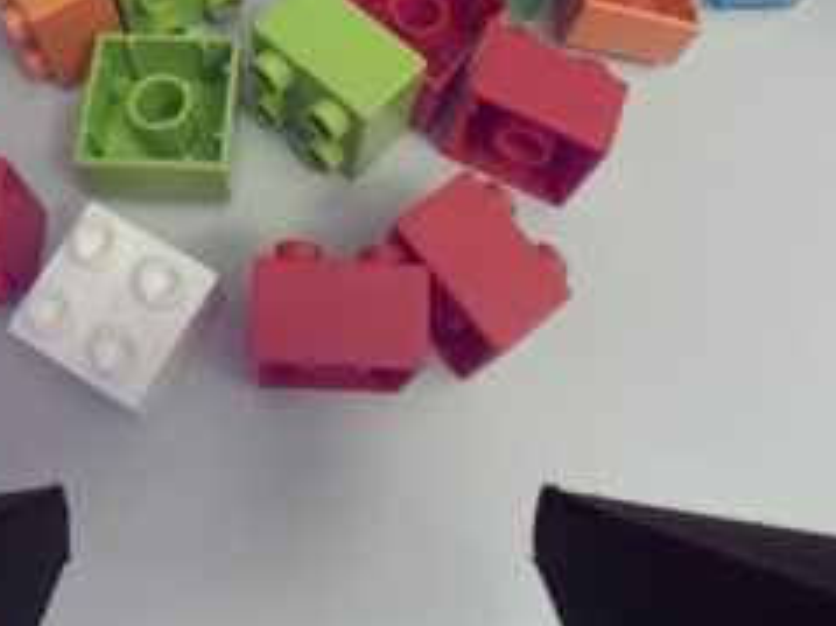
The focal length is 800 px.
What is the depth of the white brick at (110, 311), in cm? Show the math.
Physical size ≈ 3.1 cm
Edge pixels: (72, 372), (157, 239)
Size in the image = √((157 − 72)² + (372 − 239)²) = 158 px
Distance = focal length × physical size ÷ size in the image = 800 × 3.1 ÷ 158 = 15.7 cm
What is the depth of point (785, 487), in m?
0.165
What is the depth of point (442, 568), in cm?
16.0
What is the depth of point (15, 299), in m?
0.170
